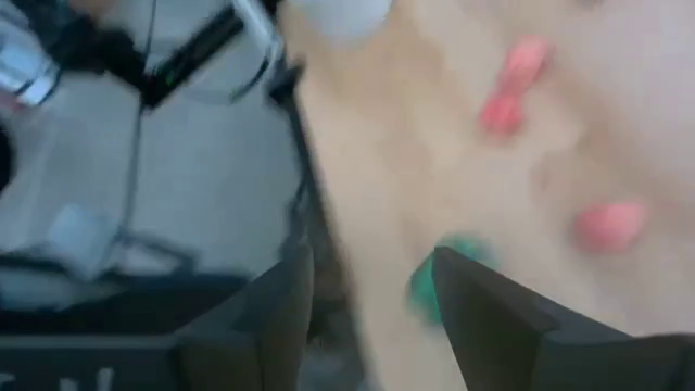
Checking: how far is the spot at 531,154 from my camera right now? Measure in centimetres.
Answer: 24.3 cm
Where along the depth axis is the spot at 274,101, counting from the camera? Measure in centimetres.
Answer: 42.4 cm
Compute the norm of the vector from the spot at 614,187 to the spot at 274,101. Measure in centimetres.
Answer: 34.5 cm
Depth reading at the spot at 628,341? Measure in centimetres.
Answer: 4.2 cm
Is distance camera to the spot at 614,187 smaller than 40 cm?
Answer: yes
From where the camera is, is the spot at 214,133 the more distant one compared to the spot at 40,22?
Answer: yes
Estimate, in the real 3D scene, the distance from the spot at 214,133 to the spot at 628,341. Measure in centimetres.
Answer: 211.4 cm
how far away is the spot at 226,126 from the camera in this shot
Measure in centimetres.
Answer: 193.6 cm
